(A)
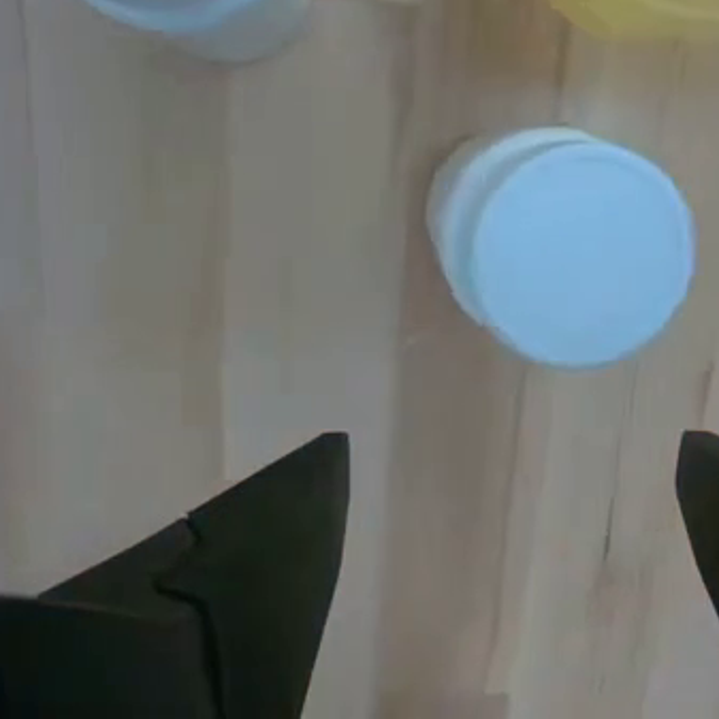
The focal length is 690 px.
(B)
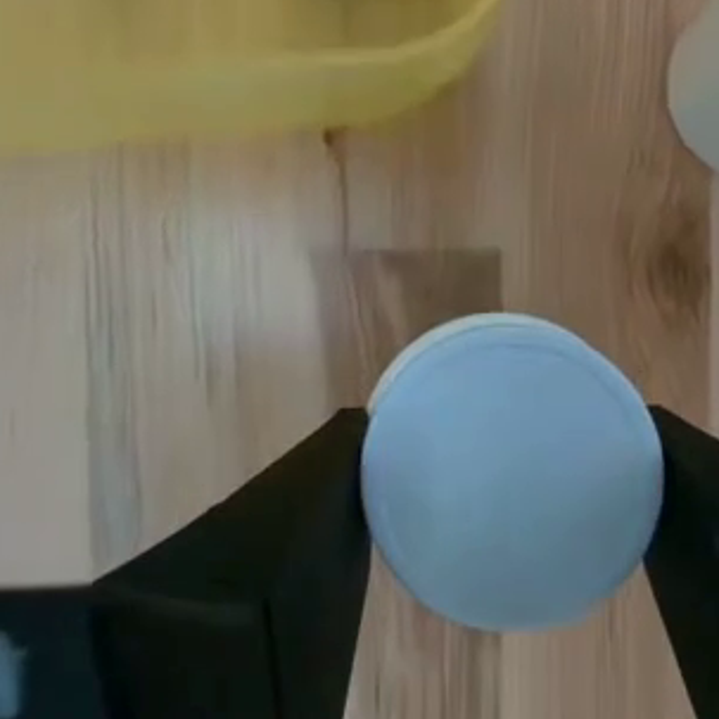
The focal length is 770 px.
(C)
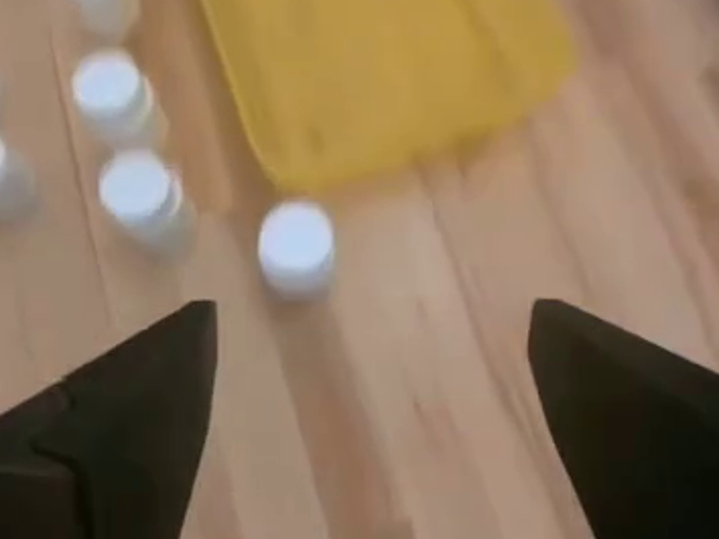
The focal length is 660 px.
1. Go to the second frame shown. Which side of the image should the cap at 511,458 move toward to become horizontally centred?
Left
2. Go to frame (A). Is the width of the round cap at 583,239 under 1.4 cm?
No
